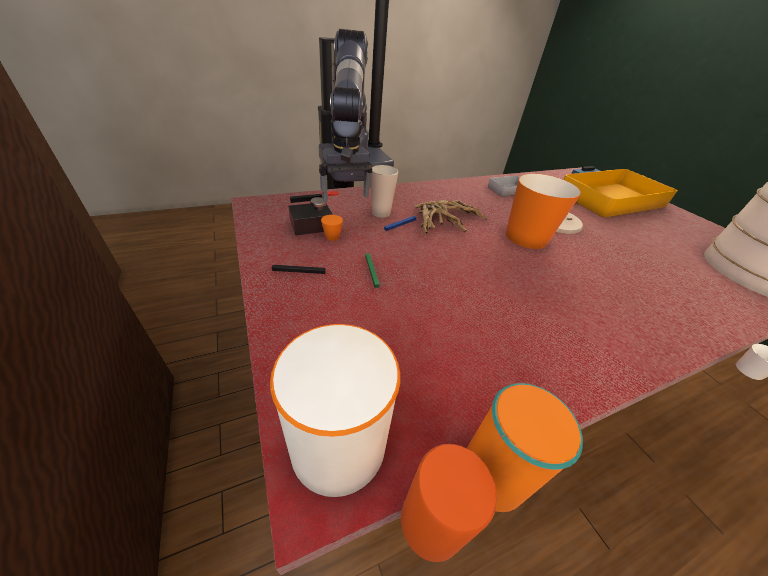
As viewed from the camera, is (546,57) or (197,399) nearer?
(197,399)

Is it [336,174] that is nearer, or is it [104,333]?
[104,333]

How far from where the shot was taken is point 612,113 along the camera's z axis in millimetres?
2365

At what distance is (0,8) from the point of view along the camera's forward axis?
5.378 ft

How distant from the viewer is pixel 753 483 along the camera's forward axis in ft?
4.25

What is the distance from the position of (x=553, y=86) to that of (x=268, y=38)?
234.2cm

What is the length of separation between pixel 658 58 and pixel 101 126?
12.056 feet

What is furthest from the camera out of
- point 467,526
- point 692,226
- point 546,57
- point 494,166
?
point 494,166

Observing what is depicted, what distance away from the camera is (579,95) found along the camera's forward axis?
2.56m

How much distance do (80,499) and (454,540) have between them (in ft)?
2.75

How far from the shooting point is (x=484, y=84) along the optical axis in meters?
2.89

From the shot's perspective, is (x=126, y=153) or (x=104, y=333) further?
(x=126, y=153)

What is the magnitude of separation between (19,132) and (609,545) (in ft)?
6.89

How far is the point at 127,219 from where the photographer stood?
2379 mm

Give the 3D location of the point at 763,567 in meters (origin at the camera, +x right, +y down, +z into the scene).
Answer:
(1.306, 0.962, 1.085)

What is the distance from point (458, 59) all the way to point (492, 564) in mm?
3288

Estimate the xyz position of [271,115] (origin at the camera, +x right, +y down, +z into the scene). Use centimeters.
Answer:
(-85.8, -131.6, 240.5)

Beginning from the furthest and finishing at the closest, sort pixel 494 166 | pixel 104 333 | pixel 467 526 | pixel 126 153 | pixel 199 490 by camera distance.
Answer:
pixel 494 166 → pixel 126 153 → pixel 199 490 → pixel 104 333 → pixel 467 526

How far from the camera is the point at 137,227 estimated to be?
231.0 cm

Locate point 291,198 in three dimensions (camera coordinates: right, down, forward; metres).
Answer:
(-0.310, -0.300, 1.056)

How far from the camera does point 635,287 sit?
98.2 centimetres

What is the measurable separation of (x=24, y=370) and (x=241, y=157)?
228.1 cm

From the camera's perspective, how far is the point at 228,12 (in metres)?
1.97
